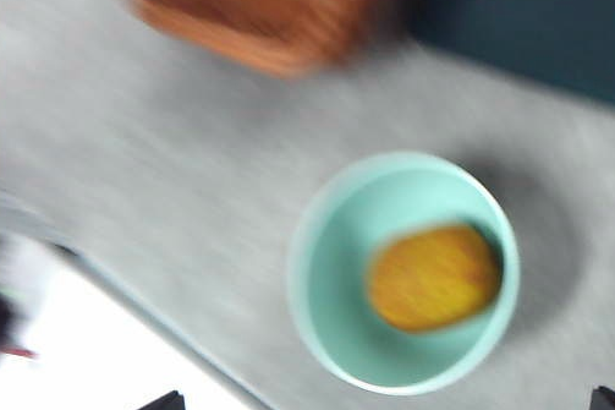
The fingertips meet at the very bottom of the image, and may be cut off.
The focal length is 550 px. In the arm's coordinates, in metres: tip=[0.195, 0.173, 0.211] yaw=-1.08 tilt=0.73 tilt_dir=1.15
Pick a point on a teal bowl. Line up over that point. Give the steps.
Teal bowl: pixel (386, 196)
Spot straight below the gripper: (560, 391)
Error right in the image: about -0.078 m
Error up in the image: about 0.103 m
Image right, in the arm's axes = (cos(yaw), sin(yaw)) = (cos(-1.08), sin(-1.08)) = (0.471, -0.882)
Image up, in the arm's axes = (-sin(yaw), cos(yaw)) = (0.882, 0.471)
Move = error right * image right + error up * image up = -0.078 * (0.471, -0.882) + 0.103 * (0.882, 0.471) = (0.054, 0.117) m
New position = tip + move = (0.195, 0.173) + (0.054, 0.117) = (0.249, 0.290) m
Length of the move = sqrt(0.054^2 + 0.117^2) = 0.129 m
Lined up before the move (within 0.02 m)? 0.129 >= 0.02, so no
